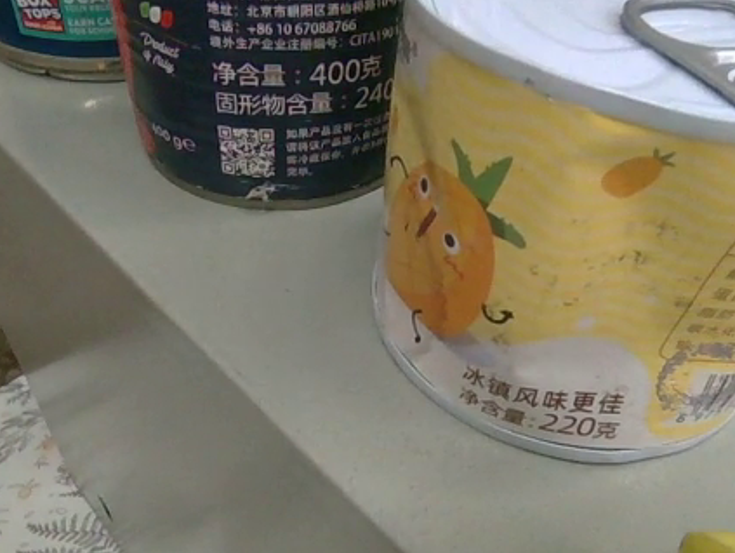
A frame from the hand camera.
Operator: Which one is closer to the lens, the spot at pixel 348,508 or the can near 610,202, in this image?
Robot: can near 610,202
Operator: how far is it the spot at pixel 395,369 to the can near 610,202
(in m) No need to be exact. Just the number.
Robot: 0.05
Operator: Who's farther from the camera here, the spot at pixel 629,63 or the spot at pixel 164,44?
Robot: spot at pixel 164,44
Operator: Give me the range from the camera to the spot at pixel 395,369. (in m) No need to be exact. Just the number.
Robot: 0.12
Operator: Any idea how far the spot at pixel 82,287 is from the spot at pixel 629,63 (m)? No need to be exact. Just the number.
Robot: 0.14
